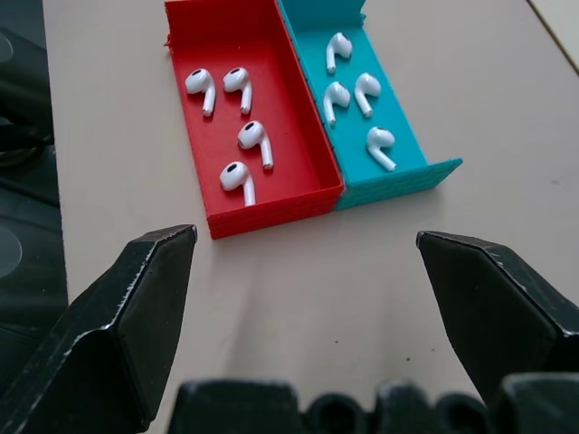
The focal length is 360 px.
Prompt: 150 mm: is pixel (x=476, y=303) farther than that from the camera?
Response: no

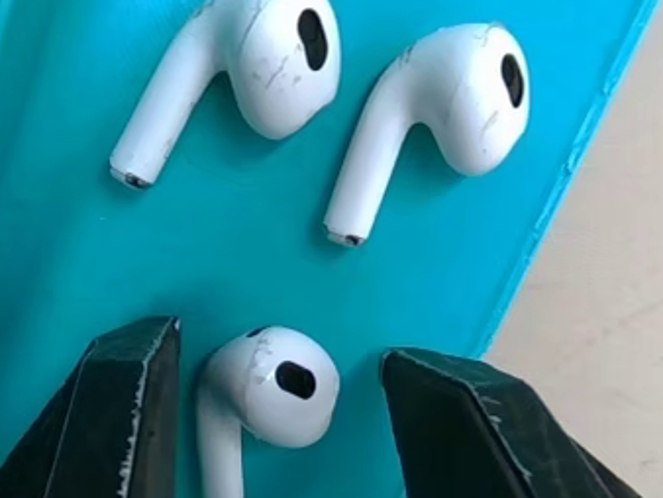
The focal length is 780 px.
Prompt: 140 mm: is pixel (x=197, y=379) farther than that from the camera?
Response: no

